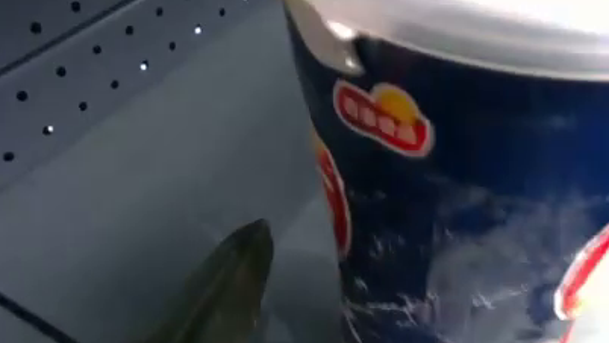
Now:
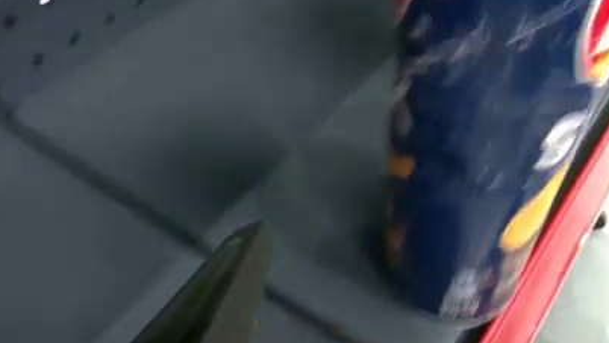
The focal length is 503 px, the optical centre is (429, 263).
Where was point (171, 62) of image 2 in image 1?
[119, 175]
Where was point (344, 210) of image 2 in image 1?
[310, 337]
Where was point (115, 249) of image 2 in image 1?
out of view
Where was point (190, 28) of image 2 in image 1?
[138, 133]
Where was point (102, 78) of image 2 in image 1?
[42, 197]
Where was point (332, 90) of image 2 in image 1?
[292, 195]
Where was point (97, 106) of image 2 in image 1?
[36, 232]
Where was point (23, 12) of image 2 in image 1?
out of view
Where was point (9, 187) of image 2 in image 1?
out of view
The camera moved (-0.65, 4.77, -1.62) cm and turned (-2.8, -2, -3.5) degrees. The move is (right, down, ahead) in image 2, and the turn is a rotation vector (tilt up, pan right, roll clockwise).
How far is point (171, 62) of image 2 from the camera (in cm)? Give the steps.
Same point in image 1: (119, 175)
Lens distortion: small
With the camera's turn undone = (119, 175) rotated by (2.8, 2, 3.5) degrees = (146, 133)
Shift in y = 133 - 62 = 71 px
Pixels from centre = 133 - 263 = -130 px
Depth = (focal length · move down - pixels from centre · move ahead) / shift = (503 · 4.77 - (-130) · (-1.62)) / 71 = (2399.31 - 210.6) / 71 = 2188.71 / 71 = 30.8 cm
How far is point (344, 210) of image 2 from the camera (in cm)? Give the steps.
Same point in image 1: (310, 337)
Lens distortion: small
With the camera's turn undone = (310, 337) rotated by (2.8, 2, 3.5) degrees = (326, 305)
Shift in y = 305 - 210 = 95 px
Pixels from centre = 305 - 263 = 42 px
Depth = (focal length · move down - pixels from centre · move ahead) / shift = (503 · 4.77 - 42 · (-1.62)) / 95 = (2399.31 - (-68.04)) / 95 = 2467.35 / 95 = 26.0 cm
